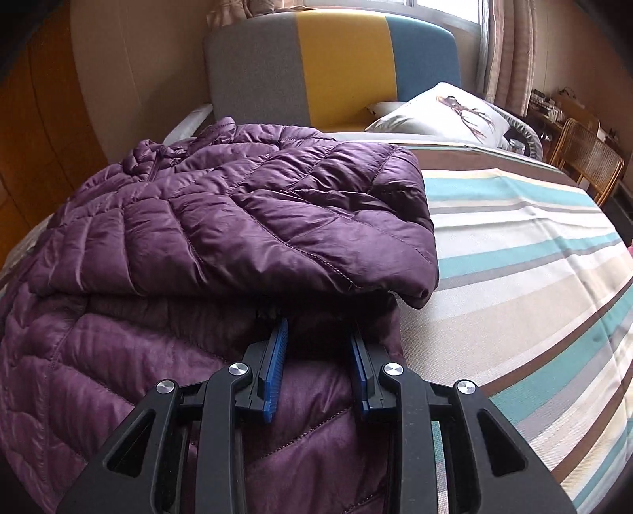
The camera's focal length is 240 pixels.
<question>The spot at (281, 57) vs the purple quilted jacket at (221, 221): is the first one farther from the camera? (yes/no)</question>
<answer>yes</answer>
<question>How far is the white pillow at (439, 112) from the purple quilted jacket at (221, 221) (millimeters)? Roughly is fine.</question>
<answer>roughly 689 millimetres</answer>
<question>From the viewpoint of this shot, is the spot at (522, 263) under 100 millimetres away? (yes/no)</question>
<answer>no</answer>
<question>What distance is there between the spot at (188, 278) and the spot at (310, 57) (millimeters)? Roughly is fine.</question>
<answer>roughly 972 millimetres</answer>
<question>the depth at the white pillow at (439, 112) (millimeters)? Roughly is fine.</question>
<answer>roughly 522 millimetres</answer>
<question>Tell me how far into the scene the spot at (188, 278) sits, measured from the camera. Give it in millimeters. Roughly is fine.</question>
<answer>roughly 108 millimetres</answer>
